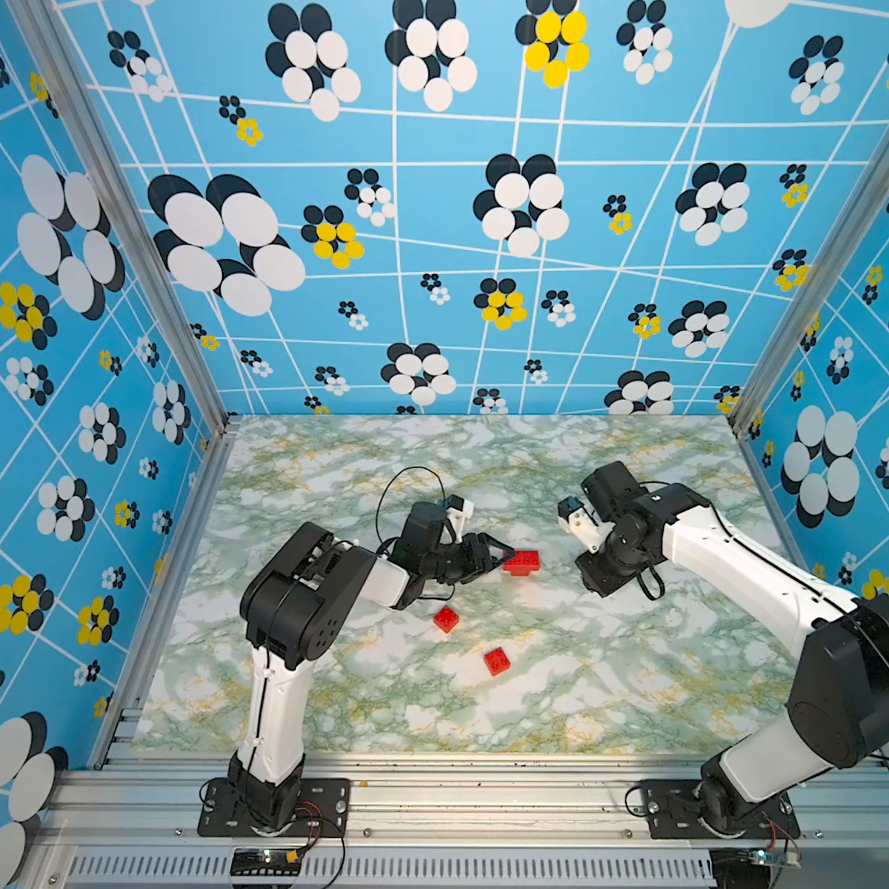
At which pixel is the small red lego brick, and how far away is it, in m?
(498, 663), 0.866 m
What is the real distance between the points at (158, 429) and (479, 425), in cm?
65.1
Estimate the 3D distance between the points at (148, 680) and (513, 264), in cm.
93.9
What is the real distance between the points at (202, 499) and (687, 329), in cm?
104.2
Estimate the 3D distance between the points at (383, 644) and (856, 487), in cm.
84.1
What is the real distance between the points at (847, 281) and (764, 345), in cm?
18.8
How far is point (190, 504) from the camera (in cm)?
114.7
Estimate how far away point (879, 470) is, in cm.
87.2
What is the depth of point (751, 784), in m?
0.615
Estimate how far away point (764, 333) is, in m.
1.096
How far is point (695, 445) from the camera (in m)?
1.184
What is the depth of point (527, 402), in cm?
122.5
